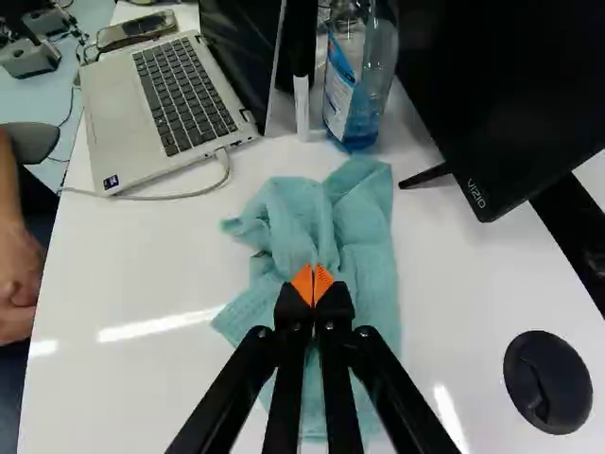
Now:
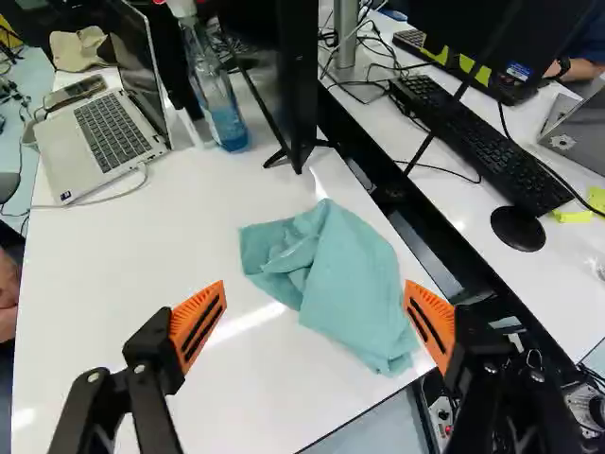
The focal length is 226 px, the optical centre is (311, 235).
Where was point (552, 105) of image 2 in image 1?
out of view
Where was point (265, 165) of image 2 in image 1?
[402, 185]
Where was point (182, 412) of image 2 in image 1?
out of view
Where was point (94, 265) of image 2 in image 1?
[142, 308]
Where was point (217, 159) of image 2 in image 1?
[329, 161]
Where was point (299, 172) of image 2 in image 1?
[486, 221]
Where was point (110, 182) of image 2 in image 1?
[175, 171]
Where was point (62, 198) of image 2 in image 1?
[106, 185]
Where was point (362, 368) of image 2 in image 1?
out of view
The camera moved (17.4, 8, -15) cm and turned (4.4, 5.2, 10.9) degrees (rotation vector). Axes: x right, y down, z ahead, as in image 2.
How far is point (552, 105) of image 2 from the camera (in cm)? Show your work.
In image 1: out of view, so can't triangulate
Depth by eye ≈ 54.7 cm
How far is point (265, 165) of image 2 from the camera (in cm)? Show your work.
In image 1: (402, 185)
Lens distortion: small
Corrected for the turn = (402, 185) rotated by (-4.4, -5.2, -10.9) degrees = (369, 190)
Shift in x = 369 − 265 = 104 px
Pixels from centre = 369 − 311 = 58 px
Depth = (focal length × move right − pixels from centre × move ahead) / shift = (226 × 17.4 − 58 × (-15)) / 104 = (3932.4 − (-870)) / 104 = 4802.4 / 104 = 46.2 cm
